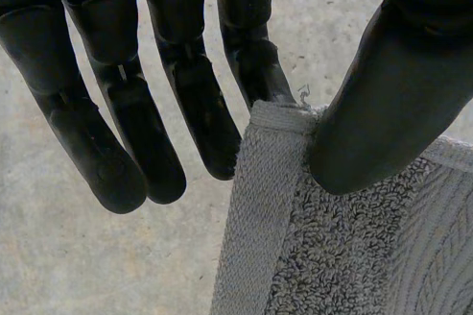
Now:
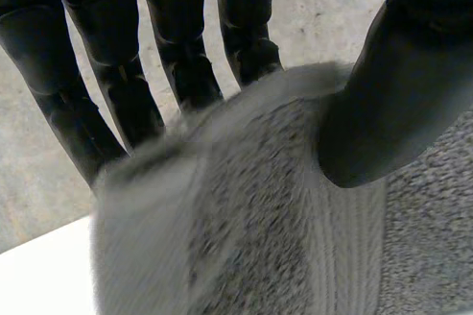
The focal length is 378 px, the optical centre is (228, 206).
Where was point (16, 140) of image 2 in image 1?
[68, 283]
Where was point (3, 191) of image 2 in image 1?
out of view
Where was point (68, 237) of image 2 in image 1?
out of view
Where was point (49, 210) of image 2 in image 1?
out of view
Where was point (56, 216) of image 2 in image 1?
out of view
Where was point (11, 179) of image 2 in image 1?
out of view
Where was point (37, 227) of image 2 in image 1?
out of view
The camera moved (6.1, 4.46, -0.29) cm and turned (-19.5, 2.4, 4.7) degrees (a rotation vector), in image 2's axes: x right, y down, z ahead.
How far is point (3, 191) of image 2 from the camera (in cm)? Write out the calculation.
In image 1: out of view, so can't triangulate
Estimated depth ≈ 60.4 cm
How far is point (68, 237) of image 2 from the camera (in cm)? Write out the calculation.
In image 1: out of view, so can't triangulate
Estimated depth ≈ 58.0 cm
